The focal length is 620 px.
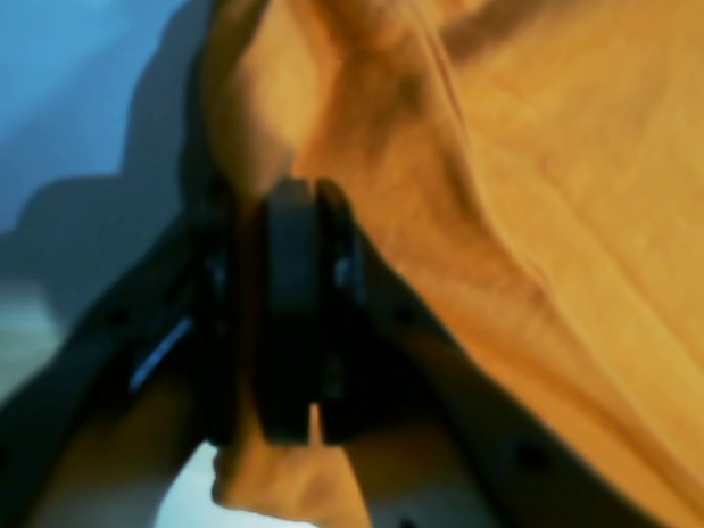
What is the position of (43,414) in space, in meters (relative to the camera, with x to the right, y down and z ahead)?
(-0.034, 0.017, 0.065)

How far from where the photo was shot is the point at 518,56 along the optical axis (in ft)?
0.468

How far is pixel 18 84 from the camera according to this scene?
10.2 cm

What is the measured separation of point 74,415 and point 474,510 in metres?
0.043

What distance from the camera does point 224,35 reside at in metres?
0.113

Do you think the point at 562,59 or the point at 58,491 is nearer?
the point at 58,491

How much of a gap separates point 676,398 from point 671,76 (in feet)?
0.279

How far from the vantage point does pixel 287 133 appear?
116 millimetres

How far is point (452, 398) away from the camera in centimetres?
7.4

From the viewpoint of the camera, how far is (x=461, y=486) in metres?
0.067

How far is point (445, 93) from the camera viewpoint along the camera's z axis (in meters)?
0.130

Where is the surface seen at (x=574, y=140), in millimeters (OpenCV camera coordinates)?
(52, -30, 156)

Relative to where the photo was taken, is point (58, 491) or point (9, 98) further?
point (9, 98)

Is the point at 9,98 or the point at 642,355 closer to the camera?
the point at 9,98

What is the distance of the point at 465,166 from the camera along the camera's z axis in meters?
0.134

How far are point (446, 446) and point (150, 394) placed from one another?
0.039m

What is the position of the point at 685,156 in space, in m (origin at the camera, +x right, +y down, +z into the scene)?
(0.084, -0.028, 0.171)

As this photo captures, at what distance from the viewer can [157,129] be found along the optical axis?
114 millimetres

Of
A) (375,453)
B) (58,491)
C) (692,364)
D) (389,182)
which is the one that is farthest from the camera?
(692,364)

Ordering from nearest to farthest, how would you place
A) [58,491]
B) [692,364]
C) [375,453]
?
[58,491] < [375,453] < [692,364]

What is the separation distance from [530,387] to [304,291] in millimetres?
84

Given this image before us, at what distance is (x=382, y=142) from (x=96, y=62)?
58 mm
